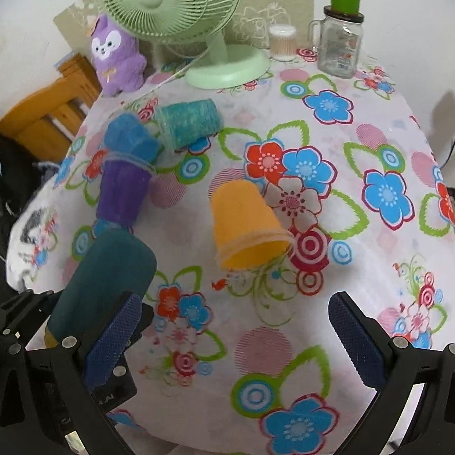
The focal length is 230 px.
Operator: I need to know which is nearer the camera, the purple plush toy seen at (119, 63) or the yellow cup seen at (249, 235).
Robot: The yellow cup is closest.
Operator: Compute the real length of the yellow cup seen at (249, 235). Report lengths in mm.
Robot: Approximately 88 millimeters.
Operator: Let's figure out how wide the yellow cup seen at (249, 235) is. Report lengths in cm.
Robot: I'd put it at 6.0 centimeters.
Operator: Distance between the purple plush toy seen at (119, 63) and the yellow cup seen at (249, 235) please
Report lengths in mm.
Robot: 477 millimeters
